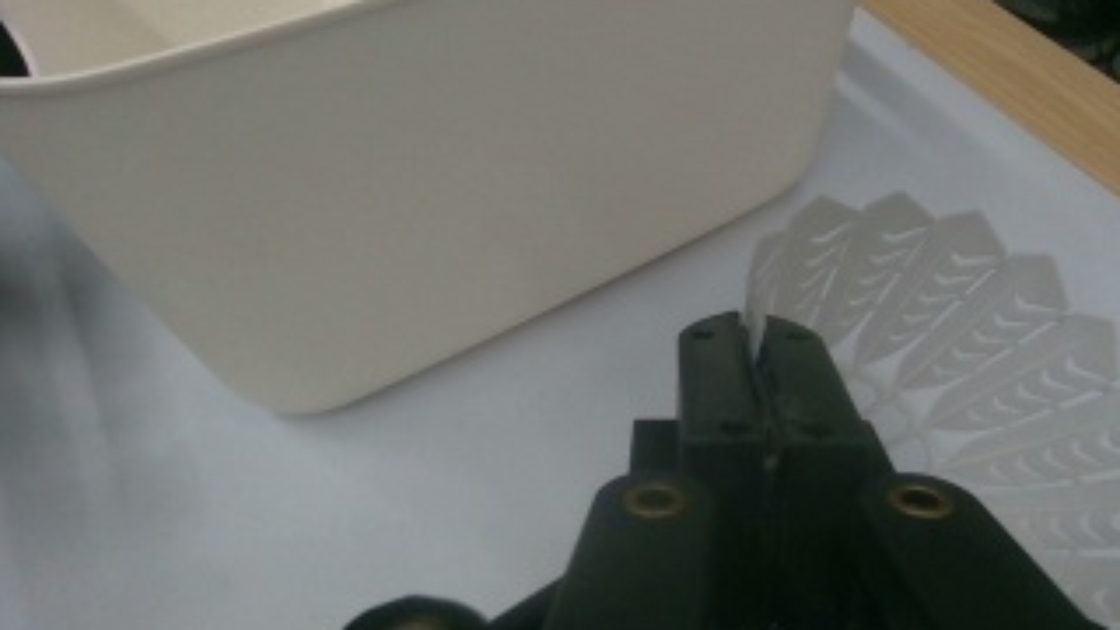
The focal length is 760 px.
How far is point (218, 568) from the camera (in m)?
0.235
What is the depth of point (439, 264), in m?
0.226
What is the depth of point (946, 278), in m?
0.164
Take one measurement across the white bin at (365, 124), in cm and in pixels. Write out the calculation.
True size ≈ 24.2 cm
Opposite edges: (19, 166), (803, 166)
Apparent size = 803 − 19 = 784 px
